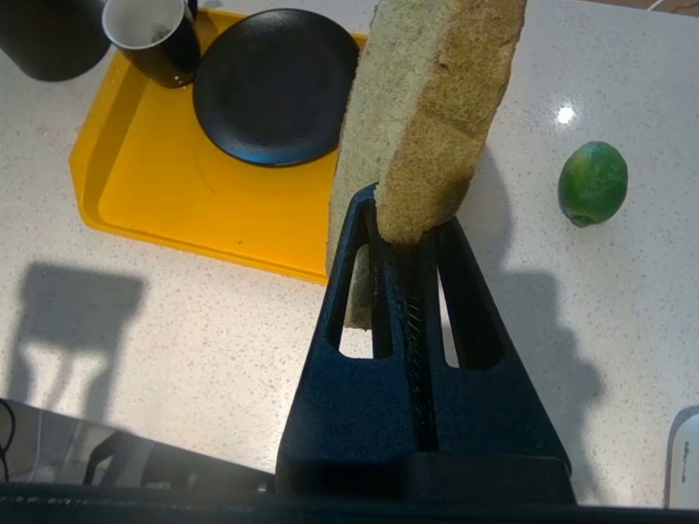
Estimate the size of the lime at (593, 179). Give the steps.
Actual span ≈ 8.3 cm
Opposite edges: (593, 141), (593, 224)
Apparent span = 224 - 141 = 83 px
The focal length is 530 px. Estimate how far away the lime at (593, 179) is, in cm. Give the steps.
Depth = focal length × actual span / apparent span = 530 × 8.3 / 83 = 53.0 cm
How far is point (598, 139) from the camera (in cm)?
58.5
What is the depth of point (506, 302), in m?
0.544
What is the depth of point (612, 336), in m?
0.527
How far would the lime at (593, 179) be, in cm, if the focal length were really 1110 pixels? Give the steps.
Depth = focal length × actual span / apparent span = 1110 × 8.3 / 83 = 111.0 cm
